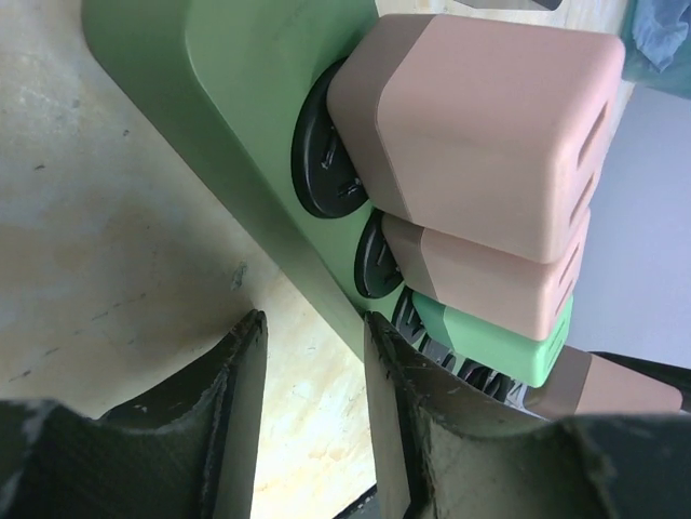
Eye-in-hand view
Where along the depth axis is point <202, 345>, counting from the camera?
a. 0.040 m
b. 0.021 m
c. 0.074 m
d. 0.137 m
d. 0.137 m
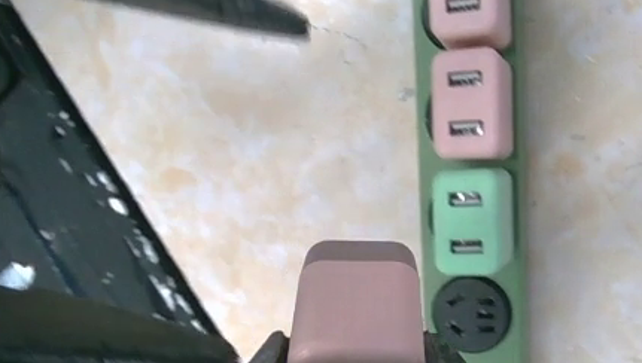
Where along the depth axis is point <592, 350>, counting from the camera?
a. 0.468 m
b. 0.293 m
b. 0.293 m
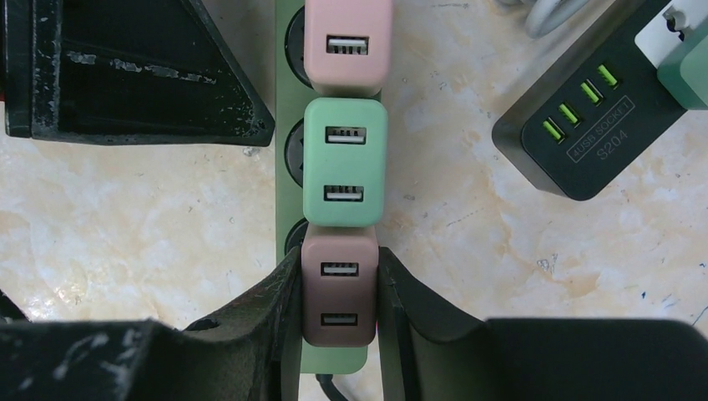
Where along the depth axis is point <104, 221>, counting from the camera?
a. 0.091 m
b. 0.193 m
b. 0.193 m
